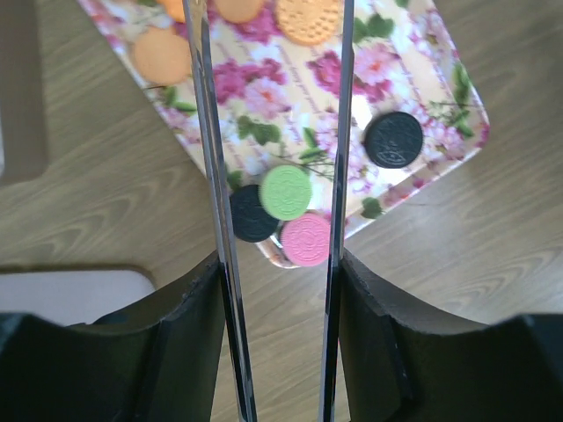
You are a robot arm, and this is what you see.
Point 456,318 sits 7.5 cm from the camera.
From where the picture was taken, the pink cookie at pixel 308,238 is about 28.5 cm away.
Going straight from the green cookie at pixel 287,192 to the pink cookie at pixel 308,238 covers 4.3 cm.
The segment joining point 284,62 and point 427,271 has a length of 22.4 cm.
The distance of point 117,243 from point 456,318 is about 28.6 cm.
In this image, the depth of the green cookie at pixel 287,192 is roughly 27.4 cm.
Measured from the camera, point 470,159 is 29.9 cm away.
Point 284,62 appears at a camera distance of 26.7 cm.
